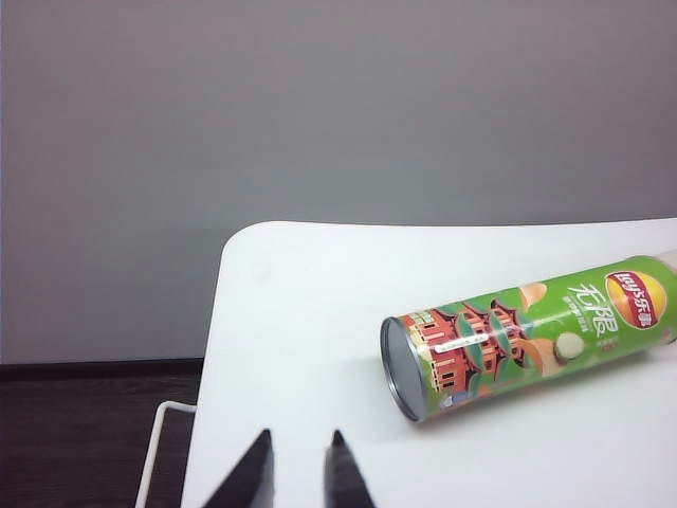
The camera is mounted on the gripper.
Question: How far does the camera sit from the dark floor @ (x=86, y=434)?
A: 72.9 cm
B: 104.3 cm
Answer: B

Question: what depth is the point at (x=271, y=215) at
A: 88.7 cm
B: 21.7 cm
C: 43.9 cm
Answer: A

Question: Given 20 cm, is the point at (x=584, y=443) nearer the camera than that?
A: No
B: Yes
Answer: A

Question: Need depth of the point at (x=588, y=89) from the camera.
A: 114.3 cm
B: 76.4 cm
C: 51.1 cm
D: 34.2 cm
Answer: B

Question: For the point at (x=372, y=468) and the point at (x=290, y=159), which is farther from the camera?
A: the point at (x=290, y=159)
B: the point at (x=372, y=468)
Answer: A

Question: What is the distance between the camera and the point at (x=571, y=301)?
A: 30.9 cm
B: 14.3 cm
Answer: A

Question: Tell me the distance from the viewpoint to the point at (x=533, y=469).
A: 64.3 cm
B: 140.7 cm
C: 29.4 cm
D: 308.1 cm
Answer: C

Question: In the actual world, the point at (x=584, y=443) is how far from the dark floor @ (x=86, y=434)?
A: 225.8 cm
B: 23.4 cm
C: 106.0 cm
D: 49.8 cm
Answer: C

